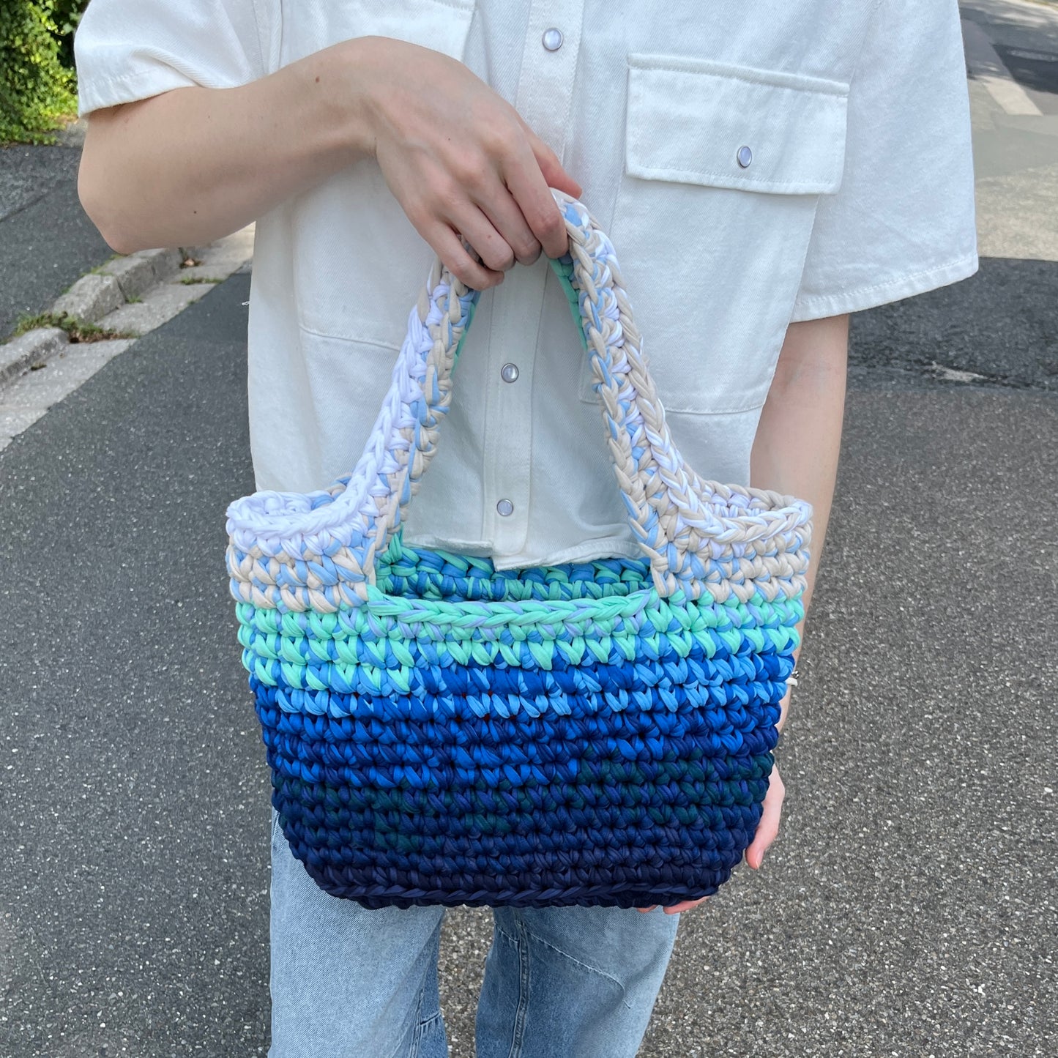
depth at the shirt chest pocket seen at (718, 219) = 105 centimetres
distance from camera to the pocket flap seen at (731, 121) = 103 centimetres
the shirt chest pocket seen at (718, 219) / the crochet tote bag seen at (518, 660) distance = 29 centimetres
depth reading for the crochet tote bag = 102 centimetres
